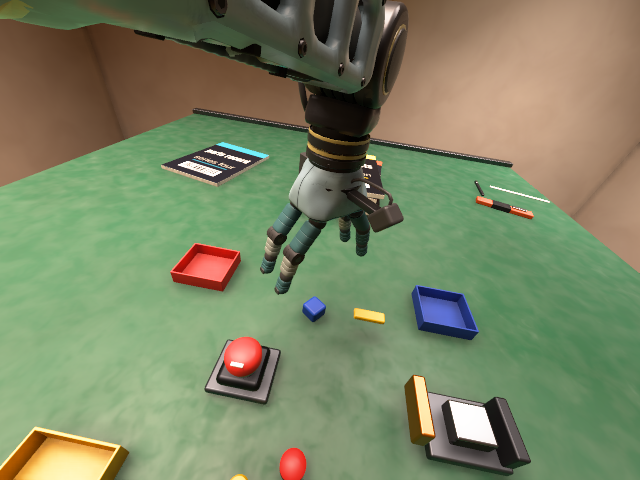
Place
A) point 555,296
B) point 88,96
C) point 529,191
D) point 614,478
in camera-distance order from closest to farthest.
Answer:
1. point 614,478
2. point 555,296
3. point 529,191
4. point 88,96

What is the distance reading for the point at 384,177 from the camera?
0.981 m

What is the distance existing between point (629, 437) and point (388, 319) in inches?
14.08

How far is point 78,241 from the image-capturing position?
0.517 m

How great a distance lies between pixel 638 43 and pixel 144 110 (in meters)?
3.896

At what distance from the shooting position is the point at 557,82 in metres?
1.850

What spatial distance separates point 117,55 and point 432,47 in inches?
102.28

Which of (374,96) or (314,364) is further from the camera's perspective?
(314,364)

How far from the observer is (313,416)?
32.7cm

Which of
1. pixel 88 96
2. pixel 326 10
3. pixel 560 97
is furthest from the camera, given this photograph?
pixel 88 96

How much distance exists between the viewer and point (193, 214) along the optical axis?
63.8 centimetres

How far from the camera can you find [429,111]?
2076mm

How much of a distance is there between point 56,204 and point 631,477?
1.141 metres

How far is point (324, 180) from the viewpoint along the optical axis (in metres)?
0.235

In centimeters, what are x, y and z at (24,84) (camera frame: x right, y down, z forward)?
(-207.0, -108.9, 174.6)

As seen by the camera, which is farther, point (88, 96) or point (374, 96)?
point (88, 96)

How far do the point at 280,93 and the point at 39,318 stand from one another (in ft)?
7.372

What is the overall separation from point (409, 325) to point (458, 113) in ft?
7.304

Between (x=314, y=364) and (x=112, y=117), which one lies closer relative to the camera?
(x=314, y=364)

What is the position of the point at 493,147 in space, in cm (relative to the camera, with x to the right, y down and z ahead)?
(151.2, -80.6, 217.2)

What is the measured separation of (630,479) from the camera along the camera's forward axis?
31.7cm

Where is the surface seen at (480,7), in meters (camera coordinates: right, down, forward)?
(1.077, -1.560, 1.672)

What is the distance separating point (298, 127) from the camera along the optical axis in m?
1.309
